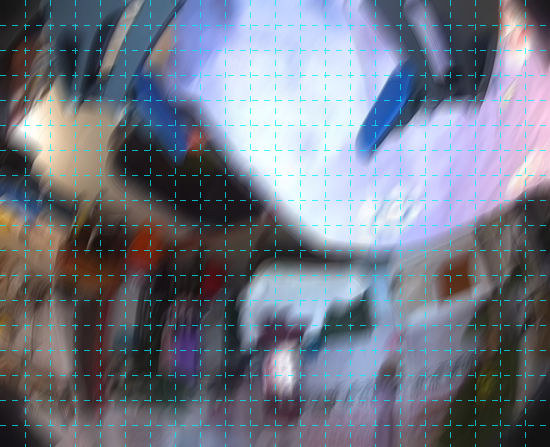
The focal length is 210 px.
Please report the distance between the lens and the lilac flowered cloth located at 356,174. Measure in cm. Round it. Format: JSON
{"estimate_cm": 27}
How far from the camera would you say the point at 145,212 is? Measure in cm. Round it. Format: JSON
{"estimate_cm": 137}
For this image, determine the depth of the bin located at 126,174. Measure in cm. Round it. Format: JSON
{"estimate_cm": 31}
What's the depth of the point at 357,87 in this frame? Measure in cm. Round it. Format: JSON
{"estimate_cm": 16}
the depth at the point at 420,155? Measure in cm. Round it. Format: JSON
{"estimate_cm": 25}
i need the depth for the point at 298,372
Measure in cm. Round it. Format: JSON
{"estimate_cm": 216}
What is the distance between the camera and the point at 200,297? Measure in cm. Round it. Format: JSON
{"estimate_cm": 134}
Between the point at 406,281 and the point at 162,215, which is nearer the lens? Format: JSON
{"estimate": "point at 406,281"}
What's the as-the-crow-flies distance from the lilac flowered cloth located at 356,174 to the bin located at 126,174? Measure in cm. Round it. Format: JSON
{"estimate_cm": 39}
